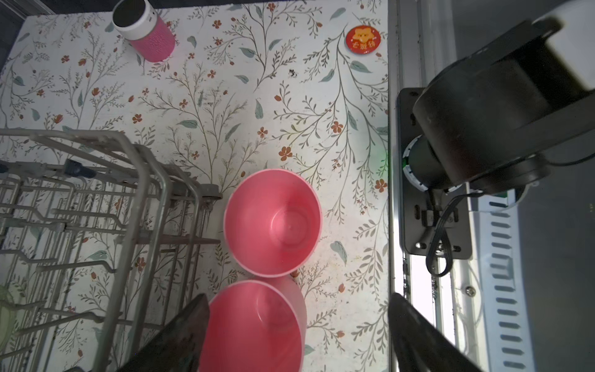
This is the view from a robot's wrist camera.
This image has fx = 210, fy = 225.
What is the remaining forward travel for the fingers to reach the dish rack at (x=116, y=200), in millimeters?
203 millimeters
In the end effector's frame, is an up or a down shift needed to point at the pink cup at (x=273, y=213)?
down
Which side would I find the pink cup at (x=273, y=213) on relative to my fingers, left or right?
left
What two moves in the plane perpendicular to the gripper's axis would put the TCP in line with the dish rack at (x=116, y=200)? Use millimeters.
left by 260 millimeters, then down by 65 millimeters
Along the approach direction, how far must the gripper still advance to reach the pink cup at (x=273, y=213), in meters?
0.154 meters
